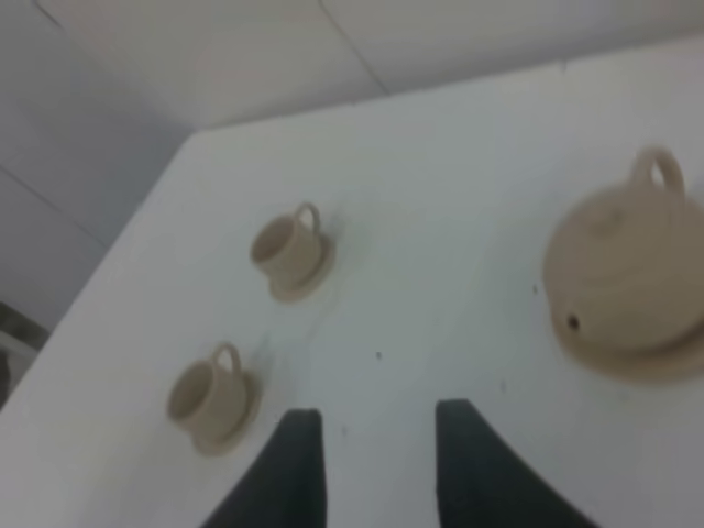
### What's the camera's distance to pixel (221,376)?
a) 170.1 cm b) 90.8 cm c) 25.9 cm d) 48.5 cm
d)

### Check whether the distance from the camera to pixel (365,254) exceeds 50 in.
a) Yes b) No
b)

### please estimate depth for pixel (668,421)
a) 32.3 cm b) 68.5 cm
a)

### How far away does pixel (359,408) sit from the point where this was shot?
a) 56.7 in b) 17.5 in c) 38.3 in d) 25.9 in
b)

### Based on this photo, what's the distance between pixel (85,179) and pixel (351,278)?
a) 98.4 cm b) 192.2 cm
a)

